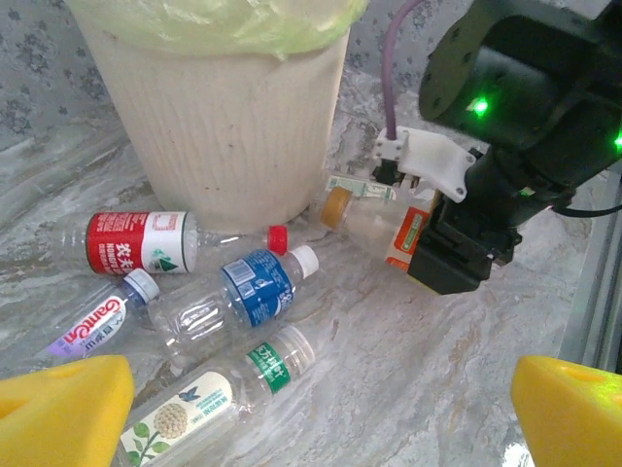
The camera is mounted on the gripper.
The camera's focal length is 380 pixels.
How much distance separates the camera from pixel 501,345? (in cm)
38.0 cm
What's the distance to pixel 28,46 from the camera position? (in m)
0.481 m
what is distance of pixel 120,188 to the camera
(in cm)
48.1 cm
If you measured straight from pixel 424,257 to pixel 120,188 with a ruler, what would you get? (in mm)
388 mm
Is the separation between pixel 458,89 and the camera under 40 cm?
yes
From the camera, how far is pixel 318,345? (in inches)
14.5 in
